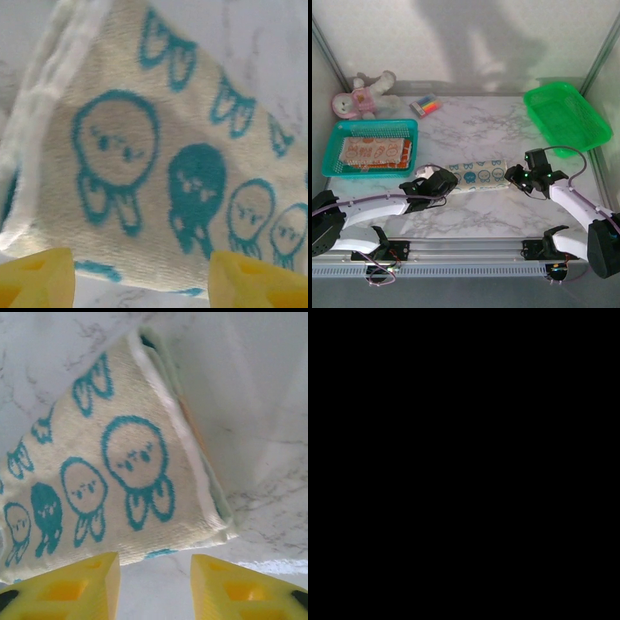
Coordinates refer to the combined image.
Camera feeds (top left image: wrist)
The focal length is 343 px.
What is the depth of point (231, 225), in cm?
21.6
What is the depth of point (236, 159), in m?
0.21
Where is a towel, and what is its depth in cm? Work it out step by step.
Location: (158, 154)
Edges: (127, 285), (210, 56)
Span in the image = √((210 - 127)² + (285 - 56)²) = 244 px
True span ≈ 11.9 cm
Distance from the camera = focal length × true span / span in the image = 343 × 11.9 / 244 = 16.7 cm
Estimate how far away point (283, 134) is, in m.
0.23
